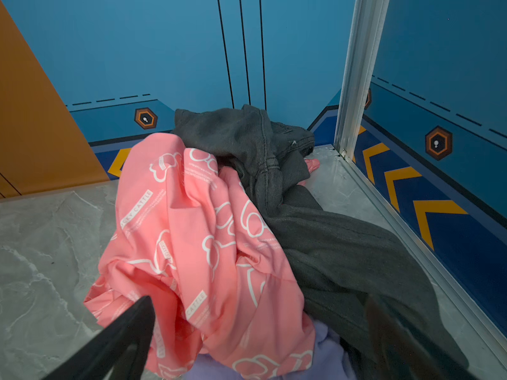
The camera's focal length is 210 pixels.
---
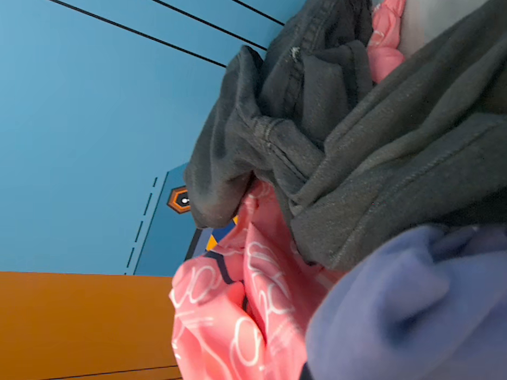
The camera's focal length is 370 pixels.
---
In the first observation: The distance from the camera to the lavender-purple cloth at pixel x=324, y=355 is 174 millimetres.
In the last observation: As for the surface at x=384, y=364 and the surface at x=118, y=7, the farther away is the surface at x=118, y=7.
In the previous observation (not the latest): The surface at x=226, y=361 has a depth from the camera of 150 millimetres.
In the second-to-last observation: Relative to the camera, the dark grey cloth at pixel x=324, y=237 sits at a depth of 210 millimetres.
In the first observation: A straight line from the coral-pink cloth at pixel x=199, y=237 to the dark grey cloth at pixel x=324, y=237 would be 120 millimetres long.
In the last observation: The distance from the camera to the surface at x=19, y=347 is 611 millimetres.
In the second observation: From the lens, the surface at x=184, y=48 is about 445 millimetres away.
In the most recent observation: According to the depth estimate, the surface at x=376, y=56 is 320 millimetres from the camera.
